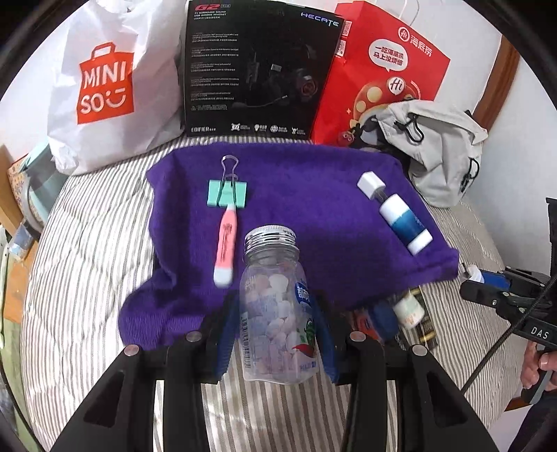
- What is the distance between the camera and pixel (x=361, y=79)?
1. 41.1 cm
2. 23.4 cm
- 2. 23.4 cm
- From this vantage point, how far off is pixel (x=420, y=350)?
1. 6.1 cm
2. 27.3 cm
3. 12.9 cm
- 1. 6.1 cm
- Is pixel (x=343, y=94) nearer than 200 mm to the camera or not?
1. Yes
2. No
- 2. No
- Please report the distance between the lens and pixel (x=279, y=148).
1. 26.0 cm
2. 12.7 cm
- 1. 26.0 cm
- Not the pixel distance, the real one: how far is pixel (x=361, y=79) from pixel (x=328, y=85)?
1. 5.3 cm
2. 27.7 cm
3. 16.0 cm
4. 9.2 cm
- 1. 5.3 cm
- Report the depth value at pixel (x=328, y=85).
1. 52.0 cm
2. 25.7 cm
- 2. 25.7 cm
